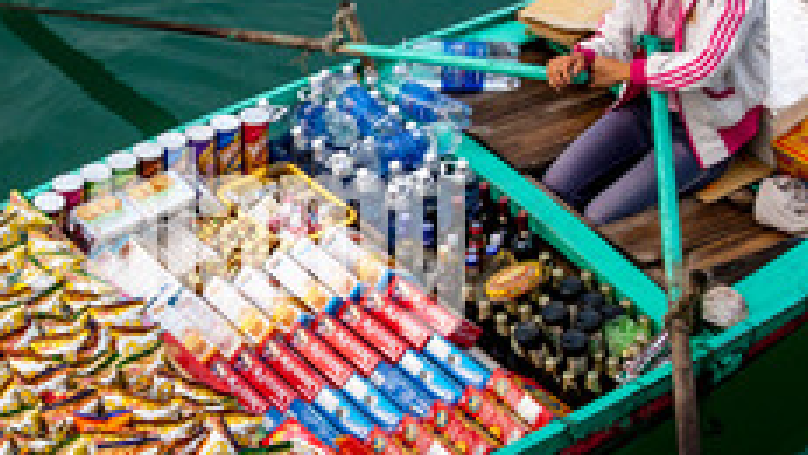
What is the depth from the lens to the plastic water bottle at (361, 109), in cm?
912.5
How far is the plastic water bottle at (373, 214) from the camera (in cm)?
864.8
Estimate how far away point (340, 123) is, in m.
9.03
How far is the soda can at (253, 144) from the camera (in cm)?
889.1
